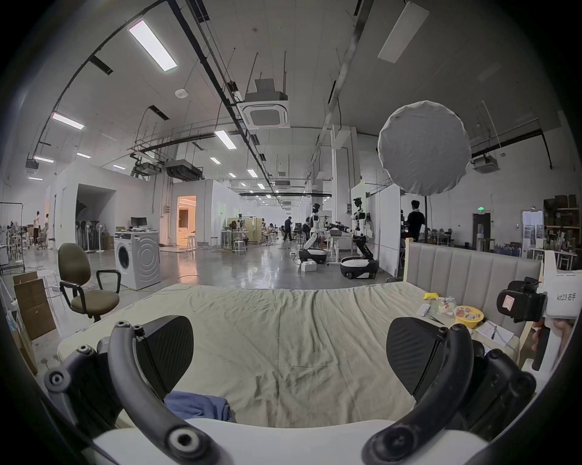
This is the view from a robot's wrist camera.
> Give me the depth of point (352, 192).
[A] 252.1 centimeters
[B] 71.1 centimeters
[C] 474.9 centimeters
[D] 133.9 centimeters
[C]
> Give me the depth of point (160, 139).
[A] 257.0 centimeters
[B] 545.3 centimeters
[B]
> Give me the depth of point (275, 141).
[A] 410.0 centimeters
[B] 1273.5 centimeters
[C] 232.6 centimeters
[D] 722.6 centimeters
[D]
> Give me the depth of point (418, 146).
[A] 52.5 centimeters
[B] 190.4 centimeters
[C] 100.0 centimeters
[C]
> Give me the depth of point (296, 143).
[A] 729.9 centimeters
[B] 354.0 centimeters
[A]
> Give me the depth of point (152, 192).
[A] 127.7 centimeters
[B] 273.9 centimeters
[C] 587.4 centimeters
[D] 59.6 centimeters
[C]
